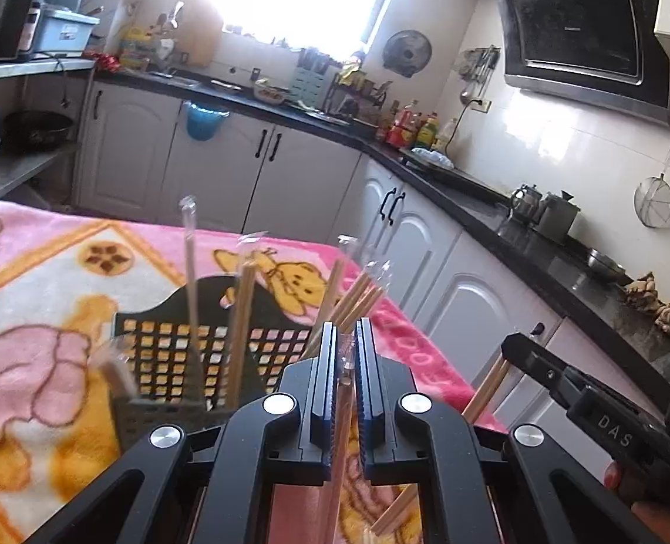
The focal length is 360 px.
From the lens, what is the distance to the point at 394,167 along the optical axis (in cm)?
124.9

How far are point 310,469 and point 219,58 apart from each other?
210.5 cm

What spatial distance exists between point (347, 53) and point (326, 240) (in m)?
1.142

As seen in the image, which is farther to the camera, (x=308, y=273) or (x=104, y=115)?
(x=104, y=115)

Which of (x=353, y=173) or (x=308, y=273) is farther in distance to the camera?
(x=353, y=173)

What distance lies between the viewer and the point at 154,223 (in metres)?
1.510

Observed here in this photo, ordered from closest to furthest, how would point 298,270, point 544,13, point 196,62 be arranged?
point 298,270
point 544,13
point 196,62

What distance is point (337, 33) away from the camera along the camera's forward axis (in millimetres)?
1818

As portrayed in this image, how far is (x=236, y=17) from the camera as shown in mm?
1620

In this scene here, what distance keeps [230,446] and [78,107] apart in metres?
1.640

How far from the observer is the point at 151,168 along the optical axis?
1.373 metres

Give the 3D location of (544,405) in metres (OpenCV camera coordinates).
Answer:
(0.396, 0.261, 0.574)

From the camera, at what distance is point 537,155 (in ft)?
4.285

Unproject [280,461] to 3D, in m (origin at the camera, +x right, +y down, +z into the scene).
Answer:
(-0.011, 0.039, 0.066)

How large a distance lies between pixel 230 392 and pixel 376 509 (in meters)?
0.182

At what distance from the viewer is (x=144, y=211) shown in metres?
1.470

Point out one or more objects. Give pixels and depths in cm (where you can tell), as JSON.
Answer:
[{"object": "black lattice basket", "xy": [177, 363], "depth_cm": 27.4}, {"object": "pink bear blanket", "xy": [18, 345]}]

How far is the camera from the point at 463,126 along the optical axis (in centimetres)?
180.1
